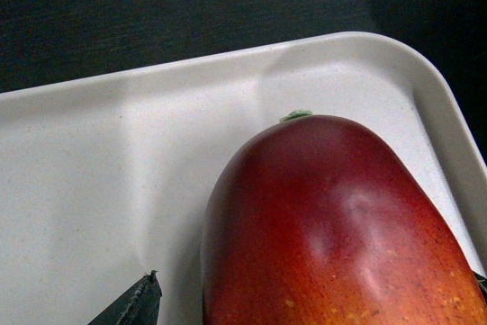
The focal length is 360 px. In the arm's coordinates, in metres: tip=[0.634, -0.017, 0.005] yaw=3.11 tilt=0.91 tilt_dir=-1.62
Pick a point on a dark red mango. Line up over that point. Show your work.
Dark red mango: pixel (352, 271)
Spot straight below the gripper: (302, 278)
Error right in the image ≈ 0.006 m
Error up in the image ≈ -0.004 m
Image right, in the arm's axes = (cos(yaw), sin(yaw)) = (cos(3.11), sin(3.11)) = (-1.000, 0.032)
Image up, in the arm's axes = (-sin(yaw), cos(yaw)) = (-0.032, -1.000)
Move = error right · image right + error up · image up = 0.006 · (-1.000, 0.032) + (-0.004) · (-0.032, -1.000) = (-0.006, 0.004) m
Goal = tip + move = (0.634, -0.017) + (-0.006, 0.004) = (0.628, -0.013) m
Distance to move = √((-0.006)² + 0.004²) = 0.007 m
Already lined up (within 0.02 m)? 0.007 < 0.02, so yes
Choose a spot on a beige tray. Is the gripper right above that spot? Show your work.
Beige tray: pixel (92, 180)
Spot straight below the gripper: (302, 278)
Error right in the image ≈ -0.070 m
Error up in the image ≈ 0.038 m
Image right, in the arm's axes = (cos(yaw), sin(yaw)) = (cos(3.11), sin(3.11)) = (-1.000, 0.032)
Image up, in the arm's axes = (-sin(yaw), cos(yaw)) = (-0.032, -1.000)
Move = error right · image right + error up · image up = -0.070 · (-1.000, 0.032) + 0.038 · (-0.032, -1.000) = (0.069, -0.040) m
Goal = tip + move = (0.634, -0.017) + (0.069, -0.040) = (0.703, -0.057) m
Distance to move = √(0.069² + (-0.040)²) = 0.080 m
Lined up (within 0.02 m)? 0.080 ≥ 0.02, so no
